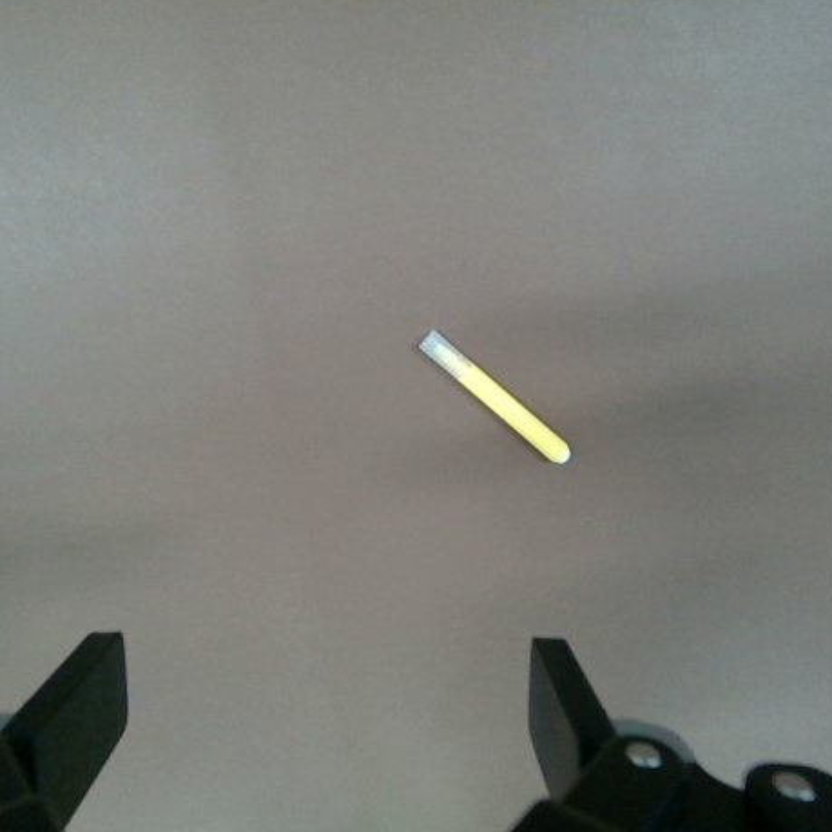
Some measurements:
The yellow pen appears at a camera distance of 485 millimetres.
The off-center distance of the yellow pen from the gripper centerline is 95 millimetres right.
